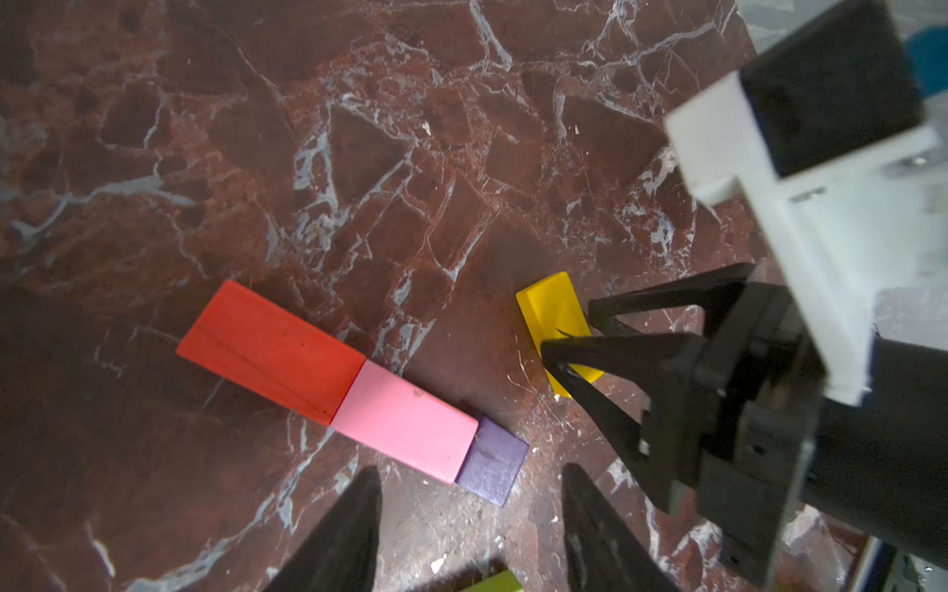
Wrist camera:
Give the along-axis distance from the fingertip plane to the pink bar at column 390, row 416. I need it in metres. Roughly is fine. Something like 0.04 metres.
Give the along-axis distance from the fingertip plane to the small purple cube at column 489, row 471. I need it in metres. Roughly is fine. Something like 0.04 metres.
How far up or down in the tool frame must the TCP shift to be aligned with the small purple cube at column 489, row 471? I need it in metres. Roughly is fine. You'd move 0.05 metres down.
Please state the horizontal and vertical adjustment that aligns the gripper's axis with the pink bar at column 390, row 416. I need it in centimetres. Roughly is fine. It's 3 centimetres to the left and 2 centimetres down.
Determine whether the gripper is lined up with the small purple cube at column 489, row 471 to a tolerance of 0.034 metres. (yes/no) No
